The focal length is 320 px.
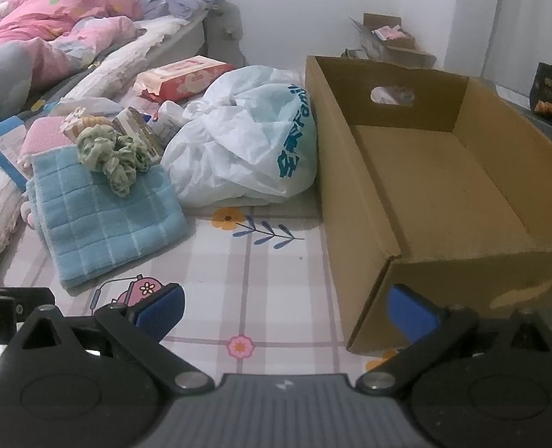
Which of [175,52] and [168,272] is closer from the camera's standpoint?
[168,272]

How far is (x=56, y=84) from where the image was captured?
0.614 m

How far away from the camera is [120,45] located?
88.2 centimetres

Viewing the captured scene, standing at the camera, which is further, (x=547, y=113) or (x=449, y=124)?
(x=547, y=113)

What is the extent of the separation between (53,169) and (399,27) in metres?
2.093

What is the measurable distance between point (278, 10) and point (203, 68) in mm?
1532

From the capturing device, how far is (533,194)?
12.48 inches

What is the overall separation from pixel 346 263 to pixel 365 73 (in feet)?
1.108

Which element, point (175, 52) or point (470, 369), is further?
point (175, 52)

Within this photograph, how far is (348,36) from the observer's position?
181.2 cm

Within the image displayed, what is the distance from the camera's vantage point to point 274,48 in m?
1.880

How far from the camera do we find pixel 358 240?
0.202m

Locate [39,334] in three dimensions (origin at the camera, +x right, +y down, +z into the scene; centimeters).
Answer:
(-6.6, 3.1, 6.7)

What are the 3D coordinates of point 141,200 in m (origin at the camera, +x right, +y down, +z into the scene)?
(-0.136, -0.023, 0.302)

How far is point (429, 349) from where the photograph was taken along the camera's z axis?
6.6 centimetres

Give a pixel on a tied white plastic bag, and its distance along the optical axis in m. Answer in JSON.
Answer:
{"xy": [246, 145], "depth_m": 0.291}

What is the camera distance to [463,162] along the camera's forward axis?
0.432 meters

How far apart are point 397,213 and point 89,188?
13.25 inches
